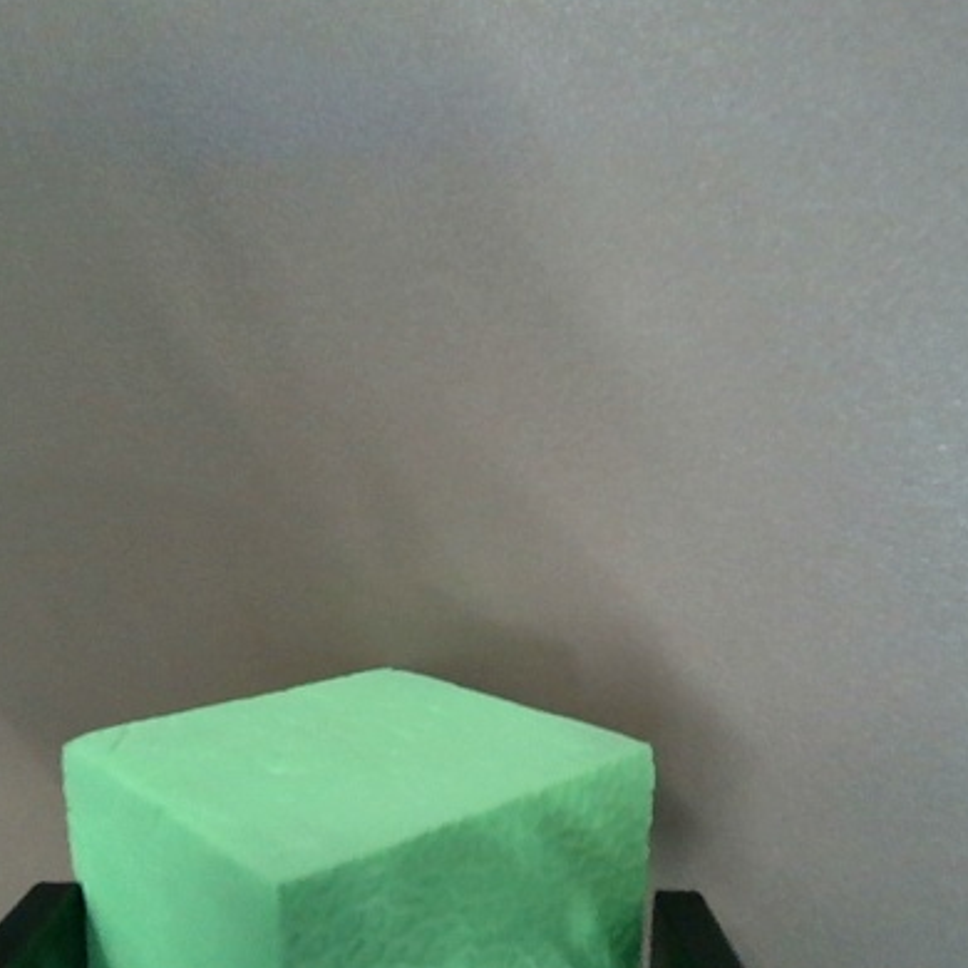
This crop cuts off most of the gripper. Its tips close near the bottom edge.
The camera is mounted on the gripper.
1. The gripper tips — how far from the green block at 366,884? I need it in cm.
Close to 6 centimeters.
